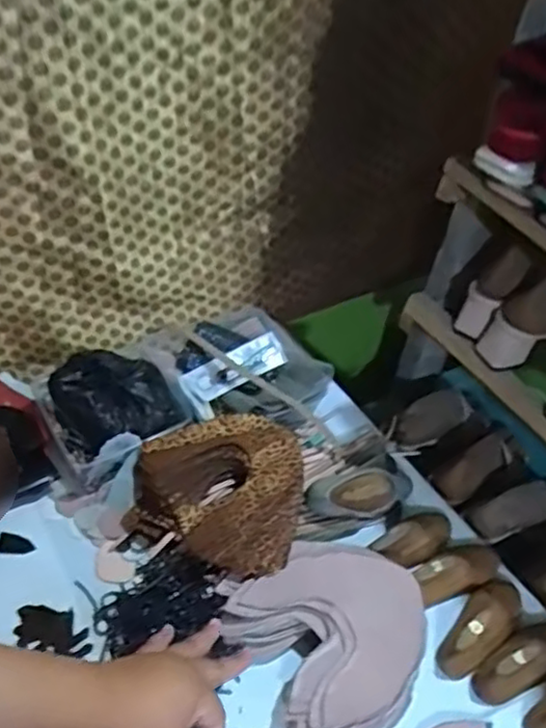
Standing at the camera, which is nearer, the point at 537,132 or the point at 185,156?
the point at 537,132

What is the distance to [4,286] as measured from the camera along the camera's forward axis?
0.851 meters

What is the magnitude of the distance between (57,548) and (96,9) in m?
0.566

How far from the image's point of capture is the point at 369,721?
0.609m

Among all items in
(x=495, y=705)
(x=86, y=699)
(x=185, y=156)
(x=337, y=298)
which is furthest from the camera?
(x=337, y=298)

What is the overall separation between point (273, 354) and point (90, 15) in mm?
453

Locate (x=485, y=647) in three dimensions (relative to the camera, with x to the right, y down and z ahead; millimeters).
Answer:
(221, 298, 710)

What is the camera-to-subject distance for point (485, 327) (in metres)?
0.909

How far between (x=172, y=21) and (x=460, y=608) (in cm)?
71.1

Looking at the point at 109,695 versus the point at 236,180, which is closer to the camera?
the point at 109,695

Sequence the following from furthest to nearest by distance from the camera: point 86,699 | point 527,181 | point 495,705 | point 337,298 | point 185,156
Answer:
point 337,298 > point 185,156 > point 527,181 > point 495,705 > point 86,699

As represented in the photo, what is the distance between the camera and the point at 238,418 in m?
0.804

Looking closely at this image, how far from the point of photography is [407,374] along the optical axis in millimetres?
1172

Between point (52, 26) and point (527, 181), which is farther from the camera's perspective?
point (527, 181)

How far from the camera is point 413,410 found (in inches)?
40.19

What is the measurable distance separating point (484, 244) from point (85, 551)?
2.205 ft

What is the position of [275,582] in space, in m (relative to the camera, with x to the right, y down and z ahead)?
(0.002, 0.229, 0.696)

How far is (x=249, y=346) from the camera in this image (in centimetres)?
93.3

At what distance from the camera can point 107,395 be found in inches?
31.19

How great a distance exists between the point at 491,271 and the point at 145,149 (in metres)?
0.460

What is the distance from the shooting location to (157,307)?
99.7 centimetres

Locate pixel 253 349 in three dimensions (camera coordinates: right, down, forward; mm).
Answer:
(-28, -17, 934)

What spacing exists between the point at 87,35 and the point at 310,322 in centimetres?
62.5
